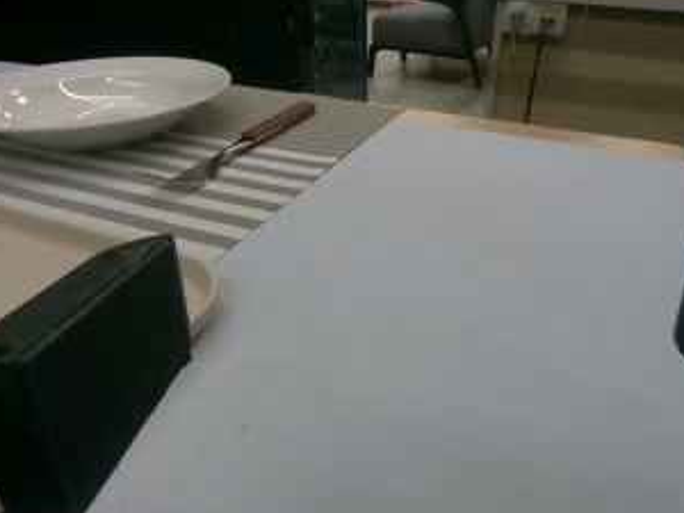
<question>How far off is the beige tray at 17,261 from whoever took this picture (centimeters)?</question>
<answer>26.3 cm</answer>
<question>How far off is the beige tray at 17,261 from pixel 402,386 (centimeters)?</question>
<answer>20.5 cm</answer>
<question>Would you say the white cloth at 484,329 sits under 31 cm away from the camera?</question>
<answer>yes</answer>
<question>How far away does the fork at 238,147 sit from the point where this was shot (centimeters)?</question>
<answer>38.8 cm</answer>
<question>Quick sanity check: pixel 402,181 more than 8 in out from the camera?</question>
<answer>yes</answer>
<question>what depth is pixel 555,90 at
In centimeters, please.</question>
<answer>137.5 cm</answer>
